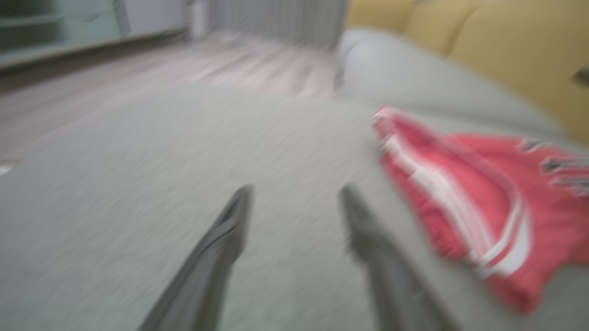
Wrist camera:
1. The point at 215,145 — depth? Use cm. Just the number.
24.2
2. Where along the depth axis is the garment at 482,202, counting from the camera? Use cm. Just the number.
17.0
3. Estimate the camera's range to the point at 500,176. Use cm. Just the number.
18.4
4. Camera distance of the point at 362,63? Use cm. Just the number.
92.6
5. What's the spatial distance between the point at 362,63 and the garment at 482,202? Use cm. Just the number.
91.0
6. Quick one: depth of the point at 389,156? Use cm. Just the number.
22.9
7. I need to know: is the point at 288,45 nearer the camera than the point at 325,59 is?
No.
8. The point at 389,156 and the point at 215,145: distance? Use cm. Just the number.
18.3
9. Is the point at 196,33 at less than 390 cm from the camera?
Yes.
